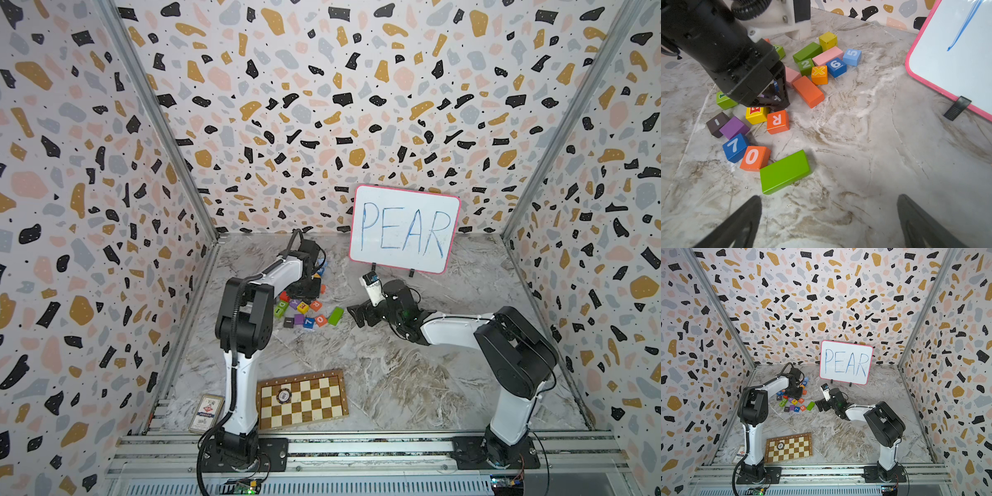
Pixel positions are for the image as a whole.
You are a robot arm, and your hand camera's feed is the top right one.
depth reading for the green bar at (x=784, y=171)	0.173 m
the green bar at (x=784, y=171) left-right offset	left: 0.057 m
